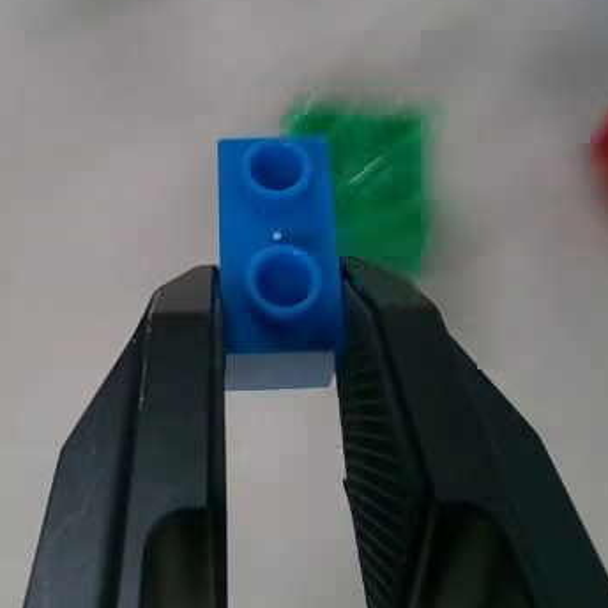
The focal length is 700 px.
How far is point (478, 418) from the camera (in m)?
0.07
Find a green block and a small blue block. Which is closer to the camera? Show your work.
Green block: pixel (379, 147), depth ≈ 15.0 cm
Small blue block: pixel (280, 276), depth ≈ 9.1 cm
Compare the depths: 9.1 < 15.0
Closer: small blue block
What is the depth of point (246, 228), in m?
0.10
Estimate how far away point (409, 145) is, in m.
0.15
